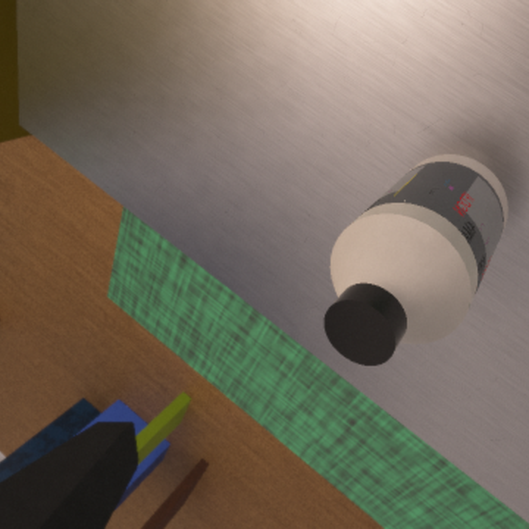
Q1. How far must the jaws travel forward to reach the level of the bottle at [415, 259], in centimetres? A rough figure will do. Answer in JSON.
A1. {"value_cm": 9}

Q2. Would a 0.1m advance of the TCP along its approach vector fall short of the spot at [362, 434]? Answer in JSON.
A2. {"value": true}

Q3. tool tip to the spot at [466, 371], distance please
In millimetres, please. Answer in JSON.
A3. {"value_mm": 248}

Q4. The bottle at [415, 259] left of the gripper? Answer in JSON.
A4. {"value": false}

